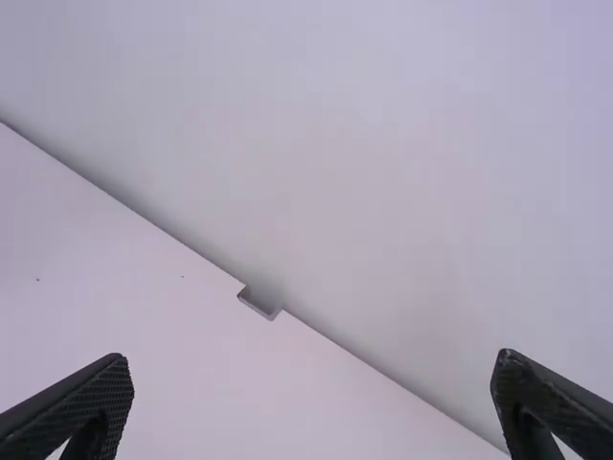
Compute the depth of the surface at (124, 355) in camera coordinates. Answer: The depth is 43.1 cm.
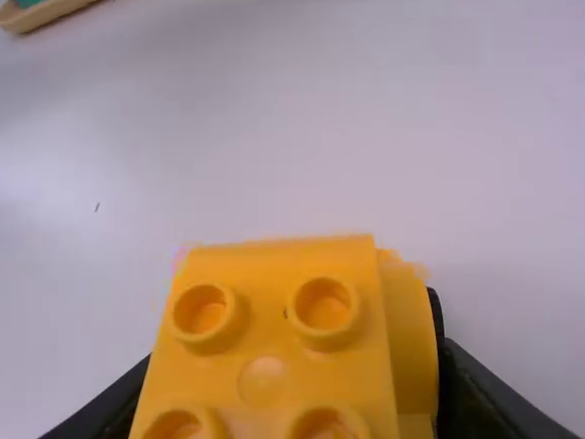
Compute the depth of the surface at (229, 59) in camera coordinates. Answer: The depth is 22.6 cm.
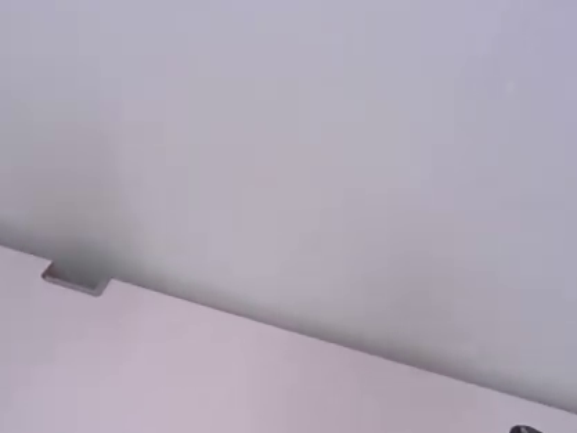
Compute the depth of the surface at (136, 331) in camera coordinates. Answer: The depth is 49.8 cm.
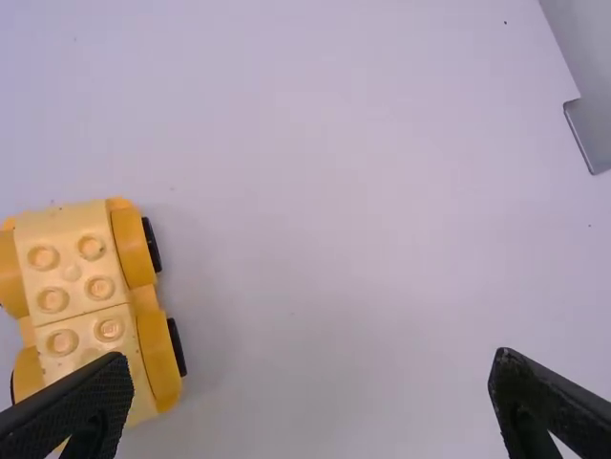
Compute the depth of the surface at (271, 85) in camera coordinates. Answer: The depth is 22.4 cm.
